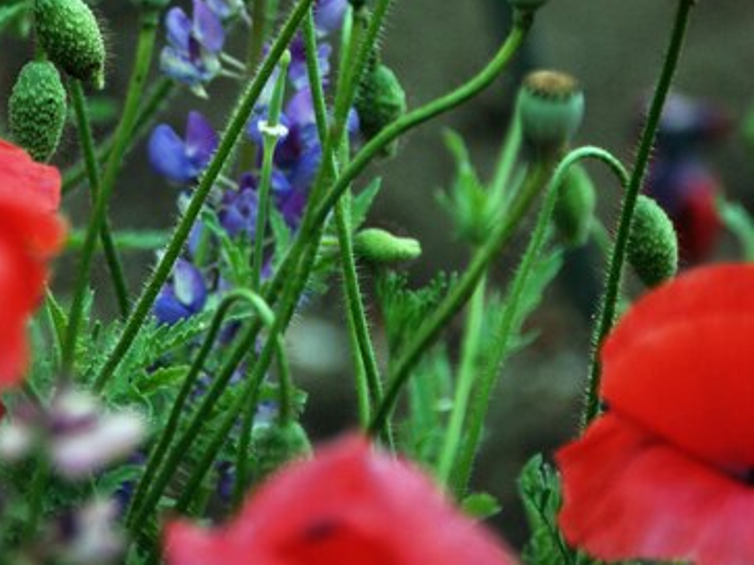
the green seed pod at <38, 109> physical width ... 1.1 centimetres.
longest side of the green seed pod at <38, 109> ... 1.9 centimetres.
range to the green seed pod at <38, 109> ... 71.2 centimetres.
